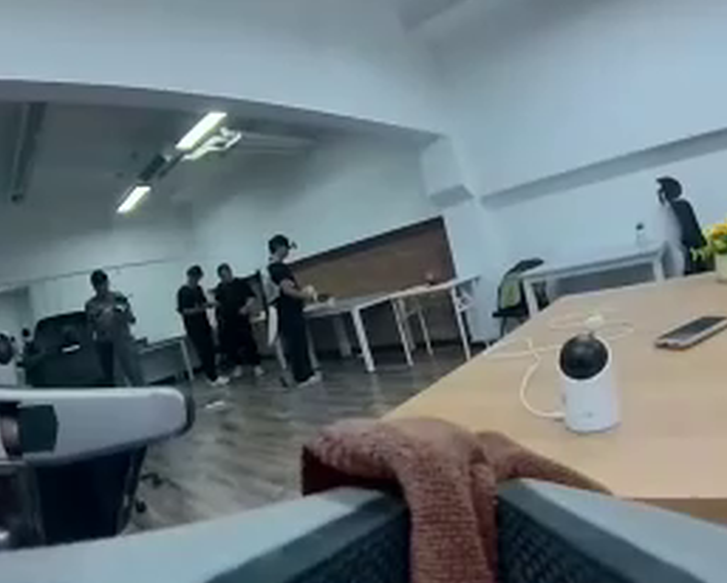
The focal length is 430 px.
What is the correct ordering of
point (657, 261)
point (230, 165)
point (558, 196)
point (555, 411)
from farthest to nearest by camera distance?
point (230, 165)
point (558, 196)
point (657, 261)
point (555, 411)

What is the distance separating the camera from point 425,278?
4431mm

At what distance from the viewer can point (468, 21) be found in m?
3.427

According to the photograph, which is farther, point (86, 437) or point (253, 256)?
point (253, 256)

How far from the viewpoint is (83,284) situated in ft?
17.938

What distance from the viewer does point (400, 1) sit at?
3.258m

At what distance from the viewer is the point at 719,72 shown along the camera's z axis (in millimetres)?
2188

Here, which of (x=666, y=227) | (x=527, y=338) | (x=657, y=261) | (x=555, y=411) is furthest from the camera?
(x=666, y=227)

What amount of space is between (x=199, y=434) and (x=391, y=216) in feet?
9.212

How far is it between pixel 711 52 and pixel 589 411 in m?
3.437

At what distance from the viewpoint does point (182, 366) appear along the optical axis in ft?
20.580

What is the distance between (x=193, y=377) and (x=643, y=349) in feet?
21.105

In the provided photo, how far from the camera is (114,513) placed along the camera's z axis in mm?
208

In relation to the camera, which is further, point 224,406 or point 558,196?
point 224,406

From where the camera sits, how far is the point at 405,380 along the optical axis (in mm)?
3682

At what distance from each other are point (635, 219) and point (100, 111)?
5160mm

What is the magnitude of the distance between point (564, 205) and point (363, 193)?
7.379ft

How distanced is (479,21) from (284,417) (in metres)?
3.891

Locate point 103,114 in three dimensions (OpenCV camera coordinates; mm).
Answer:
(-2746, -1739, 4064)

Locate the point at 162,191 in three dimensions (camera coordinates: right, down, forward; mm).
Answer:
(-3243, -1543, 6693)

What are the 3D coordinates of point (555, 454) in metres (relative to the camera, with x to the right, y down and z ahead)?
(0.209, 0.188, 0.433)

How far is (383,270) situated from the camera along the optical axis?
478.7cm

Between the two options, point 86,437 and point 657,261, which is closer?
point 86,437
